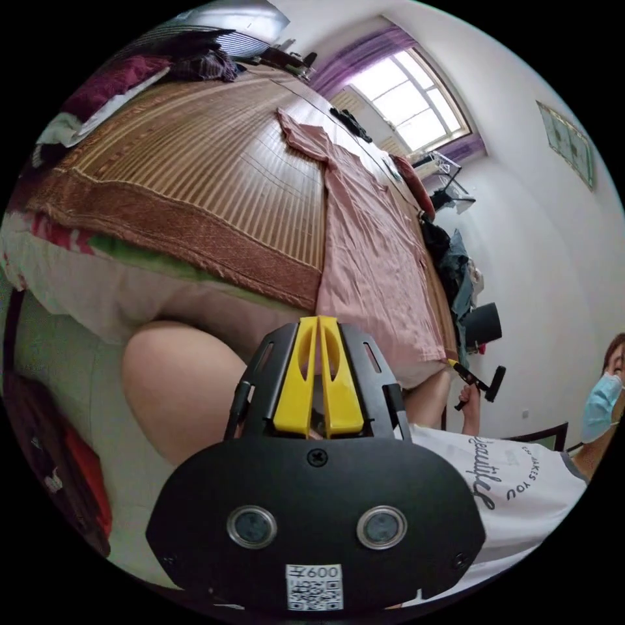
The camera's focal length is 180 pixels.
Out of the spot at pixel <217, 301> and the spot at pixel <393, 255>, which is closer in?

The nearer one is the spot at pixel <217, 301>.

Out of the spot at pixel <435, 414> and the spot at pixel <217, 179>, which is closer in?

The nearer one is the spot at pixel <217, 179>.

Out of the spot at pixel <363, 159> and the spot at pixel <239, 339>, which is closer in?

The nearer one is the spot at pixel <239, 339>.

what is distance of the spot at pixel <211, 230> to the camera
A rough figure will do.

It's 24 cm away.

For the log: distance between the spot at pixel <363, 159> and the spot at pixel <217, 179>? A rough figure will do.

Best guess: 123 cm.

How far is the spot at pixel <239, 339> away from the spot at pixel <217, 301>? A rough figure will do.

roughly 10 cm

